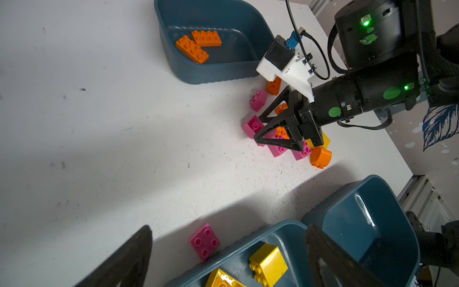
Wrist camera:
Input: Which is positioned closer to the gripper's fingertips, the square yellow brick at pixel <268, 264> or the pink square lego at pixel <204, 241>?
Output: pink square lego
Input: Regarding the picture, is the pink brick at pixel <260, 97> down or up from the pink square lego at pixel <204, 241>?
Output: up
Input: Which direction, right or left, takes the gripper closer to the pink brick at pixel <260, 97>?
Output: right
Input: Moving the pink square lego at pixel <204, 241> so it sits at the pink brick at pixel <260, 97>: farther from the camera, or closer to the camera?
Output: farther
